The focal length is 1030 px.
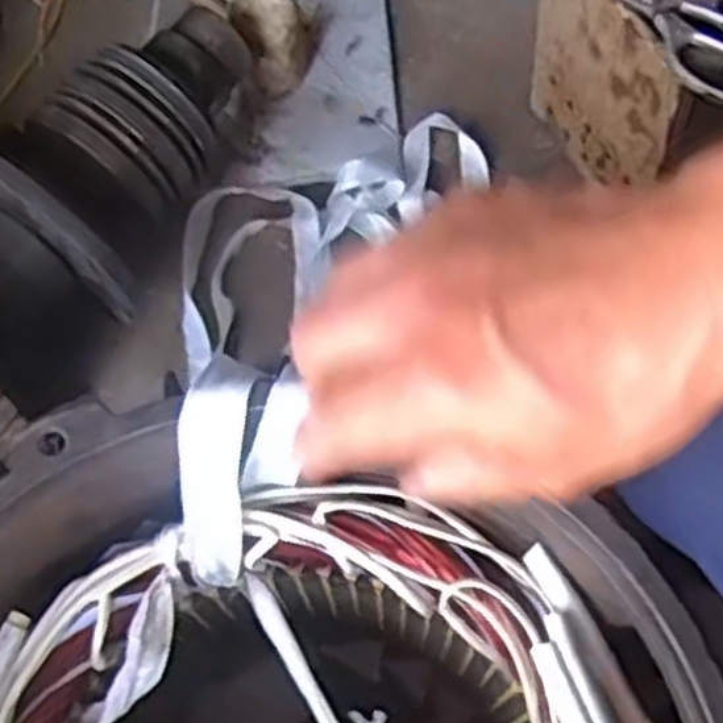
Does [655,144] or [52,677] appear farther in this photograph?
[655,144]

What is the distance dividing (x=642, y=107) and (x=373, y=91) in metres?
0.32

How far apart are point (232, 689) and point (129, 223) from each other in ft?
1.28

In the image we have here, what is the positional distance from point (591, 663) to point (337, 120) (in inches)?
27.27

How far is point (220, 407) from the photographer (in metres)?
0.43

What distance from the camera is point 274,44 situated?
38.26 inches

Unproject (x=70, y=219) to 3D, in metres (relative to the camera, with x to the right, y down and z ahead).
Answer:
(-0.214, -0.105, 0.768)

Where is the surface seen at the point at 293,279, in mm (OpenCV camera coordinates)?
(-63, -76, 962)

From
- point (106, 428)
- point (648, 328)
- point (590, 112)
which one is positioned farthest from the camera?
point (590, 112)

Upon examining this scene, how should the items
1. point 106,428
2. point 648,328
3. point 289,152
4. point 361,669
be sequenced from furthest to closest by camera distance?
point 289,152 → point 361,669 → point 106,428 → point 648,328

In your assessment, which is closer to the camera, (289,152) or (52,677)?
(52,677)

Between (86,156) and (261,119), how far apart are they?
25.1cm

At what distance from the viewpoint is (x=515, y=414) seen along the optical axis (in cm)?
26.9

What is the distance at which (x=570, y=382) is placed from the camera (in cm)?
26.6

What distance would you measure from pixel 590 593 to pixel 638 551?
6.4 cm

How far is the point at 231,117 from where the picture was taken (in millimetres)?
1021

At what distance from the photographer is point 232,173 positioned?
1006mm

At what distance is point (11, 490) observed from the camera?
1.381ft

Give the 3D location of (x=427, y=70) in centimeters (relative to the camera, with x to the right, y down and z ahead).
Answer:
(6.5, -28.7, 102.2)

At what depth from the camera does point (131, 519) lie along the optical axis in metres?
0.50

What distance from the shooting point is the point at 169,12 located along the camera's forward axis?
101.9 cm

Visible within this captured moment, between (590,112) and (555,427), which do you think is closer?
(555,427)

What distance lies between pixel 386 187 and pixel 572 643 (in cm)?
60.3
